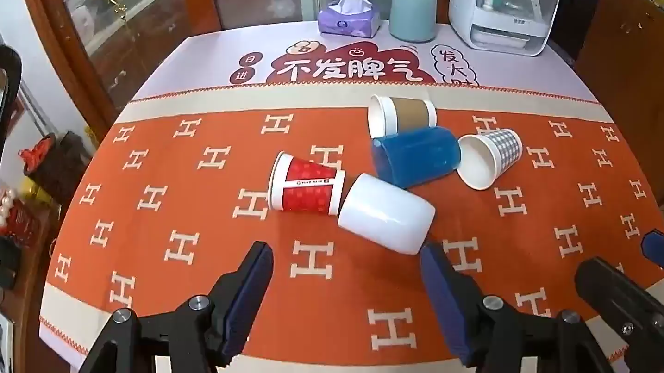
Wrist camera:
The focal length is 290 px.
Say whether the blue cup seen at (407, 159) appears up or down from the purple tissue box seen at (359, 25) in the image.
Down.

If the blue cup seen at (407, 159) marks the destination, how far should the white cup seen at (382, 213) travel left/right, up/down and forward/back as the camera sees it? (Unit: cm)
Right 3.6 centimetres, up 5.7 centimetres and forward 4.5 centimetres.

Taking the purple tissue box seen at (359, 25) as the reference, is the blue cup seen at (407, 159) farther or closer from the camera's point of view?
Closer.

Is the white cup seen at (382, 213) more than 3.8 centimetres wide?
Yep.

